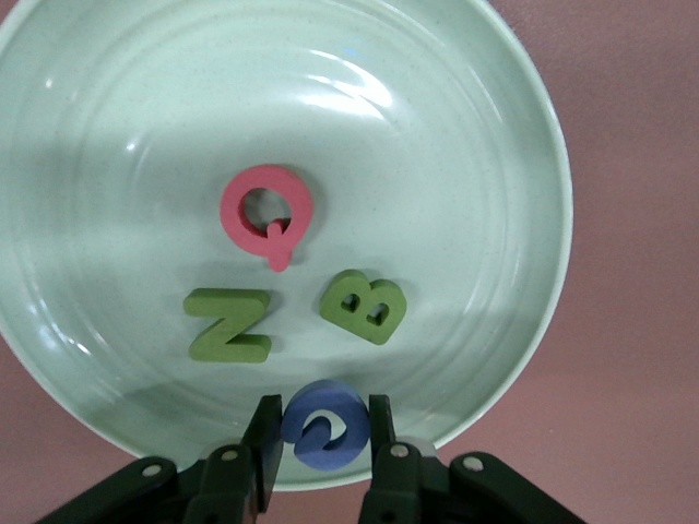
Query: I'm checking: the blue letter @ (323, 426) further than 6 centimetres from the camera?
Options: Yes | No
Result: Yes
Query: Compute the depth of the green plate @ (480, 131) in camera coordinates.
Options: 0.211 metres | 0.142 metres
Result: 0.142 metres
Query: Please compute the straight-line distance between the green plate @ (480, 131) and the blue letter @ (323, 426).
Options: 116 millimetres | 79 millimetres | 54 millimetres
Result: 116 millimetres
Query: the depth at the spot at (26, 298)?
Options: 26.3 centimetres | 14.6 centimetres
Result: 14.6 centimetres
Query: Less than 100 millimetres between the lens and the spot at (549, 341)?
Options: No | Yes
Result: No
